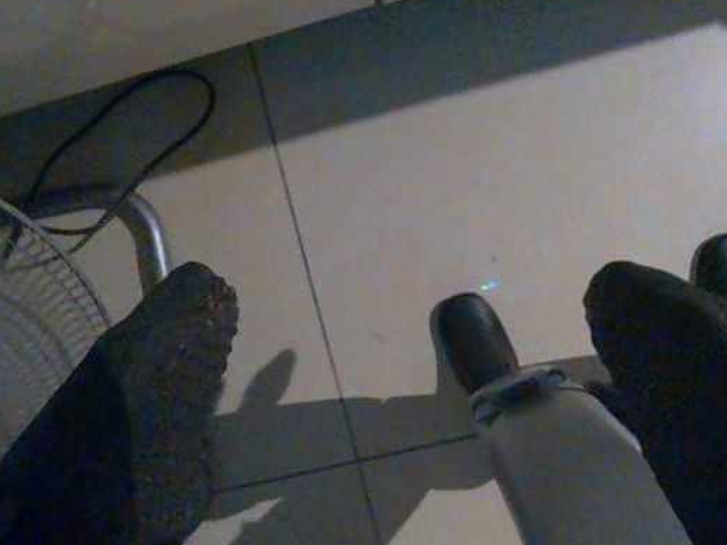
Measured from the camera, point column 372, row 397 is 64.2 cm away.
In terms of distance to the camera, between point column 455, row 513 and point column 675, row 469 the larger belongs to point column 455, row 513.
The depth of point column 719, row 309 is 7.6 cm.
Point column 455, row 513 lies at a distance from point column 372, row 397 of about 15.9 cm.
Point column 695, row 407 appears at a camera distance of 7.4 cm.
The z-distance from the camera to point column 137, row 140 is 62.8 cm.
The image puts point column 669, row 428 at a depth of 7.9 cm.
